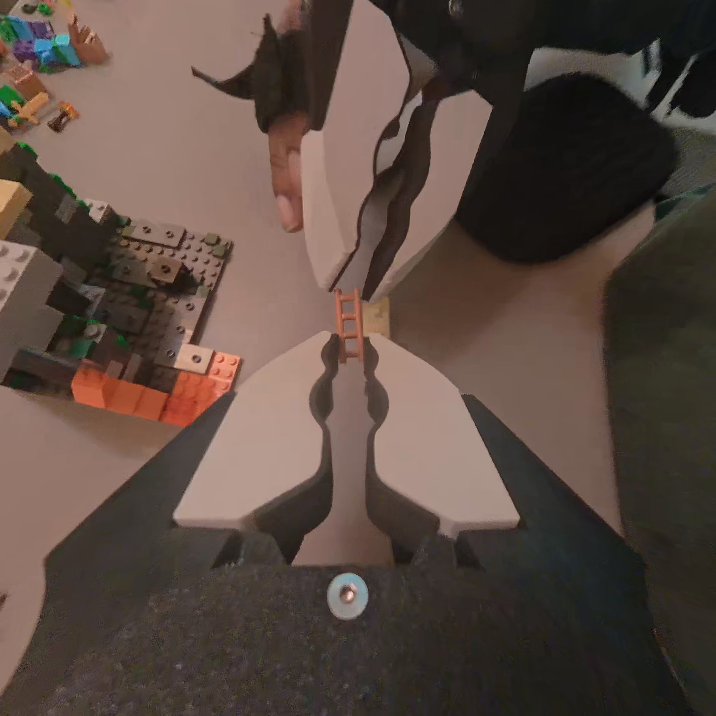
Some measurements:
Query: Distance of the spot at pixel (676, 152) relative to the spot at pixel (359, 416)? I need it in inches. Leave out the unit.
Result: 12.1
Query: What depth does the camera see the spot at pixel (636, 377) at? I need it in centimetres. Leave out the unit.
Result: 19.7
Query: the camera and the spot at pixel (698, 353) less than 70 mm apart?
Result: no
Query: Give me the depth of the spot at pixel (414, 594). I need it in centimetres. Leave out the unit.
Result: 4.9
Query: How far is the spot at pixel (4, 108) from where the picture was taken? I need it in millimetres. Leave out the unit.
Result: 253
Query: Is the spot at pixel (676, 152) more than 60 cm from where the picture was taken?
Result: no
